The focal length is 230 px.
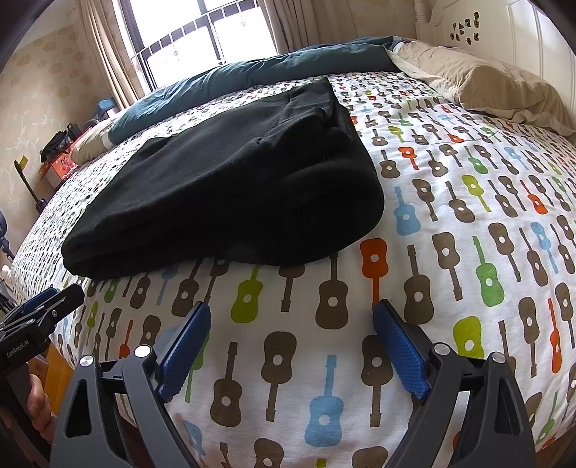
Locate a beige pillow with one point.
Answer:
(481, 88)

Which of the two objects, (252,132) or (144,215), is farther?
(252,132)

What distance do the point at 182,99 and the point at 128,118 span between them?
31.9 centimetres

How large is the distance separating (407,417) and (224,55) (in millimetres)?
2085

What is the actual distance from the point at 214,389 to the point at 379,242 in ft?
0.427

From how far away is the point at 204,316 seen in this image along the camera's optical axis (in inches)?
4.05

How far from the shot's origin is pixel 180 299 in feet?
0.454

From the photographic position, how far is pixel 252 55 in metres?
1.311

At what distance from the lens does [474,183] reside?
14.4 centimetres

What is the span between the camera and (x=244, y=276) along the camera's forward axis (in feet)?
0.454

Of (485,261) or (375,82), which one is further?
(375,82)

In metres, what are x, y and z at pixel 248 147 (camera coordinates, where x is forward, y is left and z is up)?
(0.119, 0.022, 0.049)

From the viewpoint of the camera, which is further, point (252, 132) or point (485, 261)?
point (252, 132)

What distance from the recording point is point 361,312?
10.7 cm

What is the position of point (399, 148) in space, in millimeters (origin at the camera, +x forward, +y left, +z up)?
(204, -116, 91)

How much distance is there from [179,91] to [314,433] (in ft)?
3.217

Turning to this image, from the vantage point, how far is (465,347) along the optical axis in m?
0.076

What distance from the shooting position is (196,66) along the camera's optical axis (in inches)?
55.92
